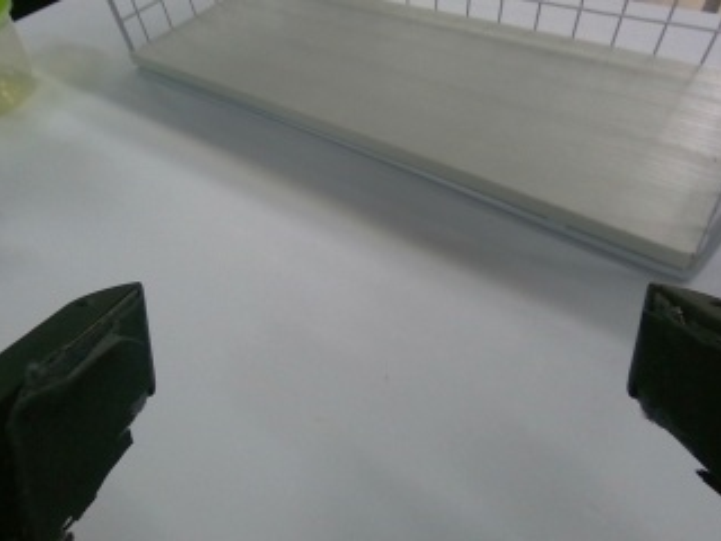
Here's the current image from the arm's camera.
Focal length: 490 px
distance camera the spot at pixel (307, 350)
21.0 cm

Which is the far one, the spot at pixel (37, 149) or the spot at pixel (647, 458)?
the spot at pixel (37, 149)

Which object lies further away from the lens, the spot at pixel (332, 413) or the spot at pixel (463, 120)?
the spot at pixel (463, 120)

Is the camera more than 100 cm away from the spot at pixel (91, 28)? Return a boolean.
false

